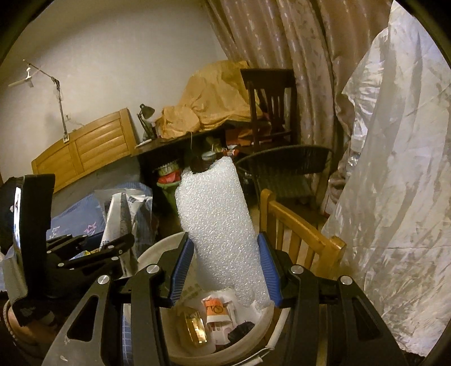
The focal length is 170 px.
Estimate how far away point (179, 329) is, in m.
0.31
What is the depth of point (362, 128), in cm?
39.9
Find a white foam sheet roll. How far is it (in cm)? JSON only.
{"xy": [220, 225], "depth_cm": 12.0}
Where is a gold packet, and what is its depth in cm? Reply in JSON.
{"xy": [194, 327], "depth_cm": 30.5}
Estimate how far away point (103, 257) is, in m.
0.12
